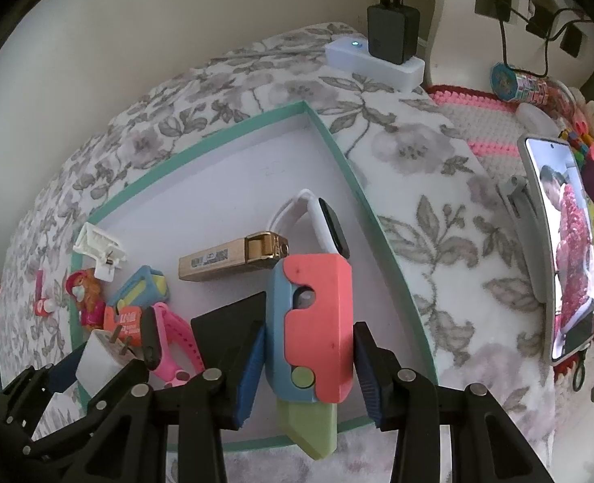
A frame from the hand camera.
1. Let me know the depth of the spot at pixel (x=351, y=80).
9.2 in
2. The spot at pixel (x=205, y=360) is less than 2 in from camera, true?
no
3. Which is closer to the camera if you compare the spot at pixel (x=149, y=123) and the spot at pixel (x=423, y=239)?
the spot at pixel (x=423, y=239)
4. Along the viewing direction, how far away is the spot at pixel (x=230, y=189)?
7.9 in
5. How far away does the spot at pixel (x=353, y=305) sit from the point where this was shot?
5.8 in
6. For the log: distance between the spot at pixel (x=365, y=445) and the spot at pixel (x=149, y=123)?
17.5 in
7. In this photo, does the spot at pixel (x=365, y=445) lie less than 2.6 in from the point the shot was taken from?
no
